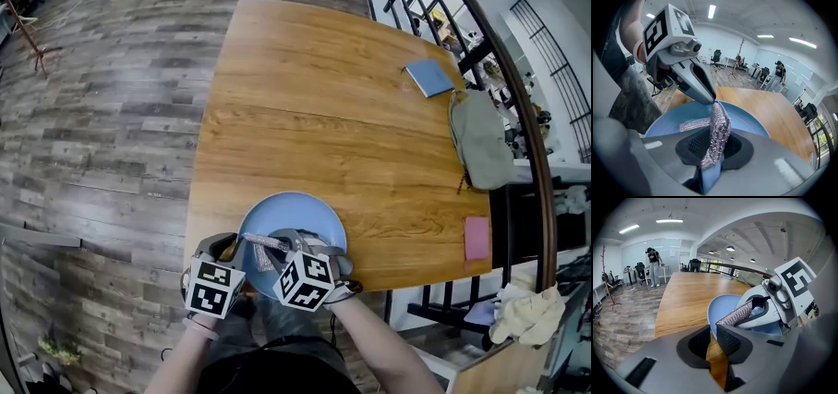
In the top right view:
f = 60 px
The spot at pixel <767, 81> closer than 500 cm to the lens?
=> Yep
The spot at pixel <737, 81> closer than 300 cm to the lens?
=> Yep
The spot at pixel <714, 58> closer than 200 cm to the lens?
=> Nope
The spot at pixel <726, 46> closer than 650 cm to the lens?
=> Yep
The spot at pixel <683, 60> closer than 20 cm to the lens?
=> Yep
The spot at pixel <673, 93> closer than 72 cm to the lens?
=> Nope
